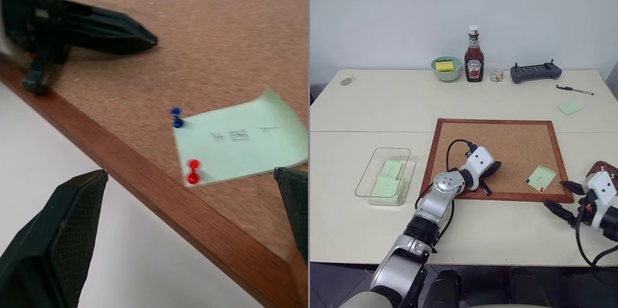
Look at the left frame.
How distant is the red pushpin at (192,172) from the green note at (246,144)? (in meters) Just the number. 0.038
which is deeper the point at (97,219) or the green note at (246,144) green note at (246,144)
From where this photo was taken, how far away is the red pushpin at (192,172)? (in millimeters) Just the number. 137
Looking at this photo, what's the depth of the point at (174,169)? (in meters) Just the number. 0.144
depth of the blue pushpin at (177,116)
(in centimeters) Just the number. 15.7
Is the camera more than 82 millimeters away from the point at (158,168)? Yep
